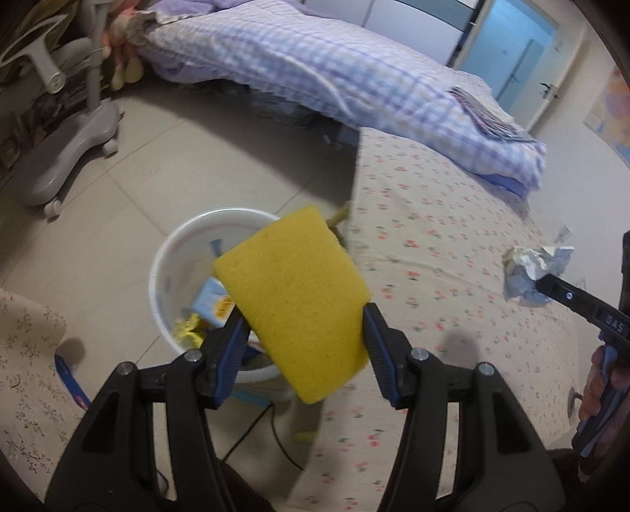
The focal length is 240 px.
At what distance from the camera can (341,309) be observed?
4.40 inches

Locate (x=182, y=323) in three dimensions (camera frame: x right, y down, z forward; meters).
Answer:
(-0.161, 0.098, 0.279)

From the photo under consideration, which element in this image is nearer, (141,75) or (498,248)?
(498,248)

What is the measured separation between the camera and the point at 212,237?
285 mm

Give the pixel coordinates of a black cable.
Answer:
(249, 430)

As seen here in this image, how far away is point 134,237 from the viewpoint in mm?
524

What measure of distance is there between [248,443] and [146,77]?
1.676 m

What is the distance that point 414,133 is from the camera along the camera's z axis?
18.25 inches

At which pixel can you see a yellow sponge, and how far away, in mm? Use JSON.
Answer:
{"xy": [293, 299], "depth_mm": 108}

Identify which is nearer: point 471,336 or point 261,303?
point 261,303

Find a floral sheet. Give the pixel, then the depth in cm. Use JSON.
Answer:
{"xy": [453, 235], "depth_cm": 31.8}

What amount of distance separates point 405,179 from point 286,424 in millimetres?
523

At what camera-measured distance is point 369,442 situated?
164mm

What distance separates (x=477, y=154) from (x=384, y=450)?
0.545 meters

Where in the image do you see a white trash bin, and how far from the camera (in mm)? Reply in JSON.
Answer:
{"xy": [166, 259], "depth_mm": 220}

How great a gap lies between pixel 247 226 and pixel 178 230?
0.086m

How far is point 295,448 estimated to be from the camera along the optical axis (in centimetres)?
38.1

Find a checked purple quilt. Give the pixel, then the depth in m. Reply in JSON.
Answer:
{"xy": [315, 66], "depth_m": 0.493}

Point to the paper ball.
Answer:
(531, 271)

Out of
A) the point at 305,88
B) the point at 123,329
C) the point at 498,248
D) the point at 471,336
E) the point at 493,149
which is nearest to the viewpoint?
the point at 471,336

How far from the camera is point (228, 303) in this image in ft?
0.807

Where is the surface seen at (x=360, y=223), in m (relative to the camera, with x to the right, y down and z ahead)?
(0.069, -0.032, 0.300)

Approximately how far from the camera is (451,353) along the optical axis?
0.718ft
